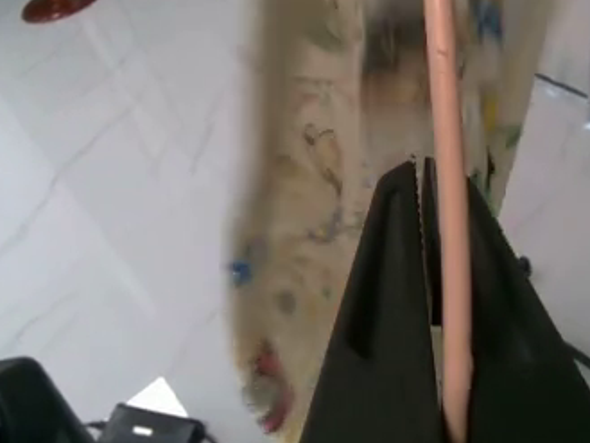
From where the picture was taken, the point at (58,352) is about 152 cm away.
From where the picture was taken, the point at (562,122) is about 157 cm away.
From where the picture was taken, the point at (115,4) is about 284 cm away.
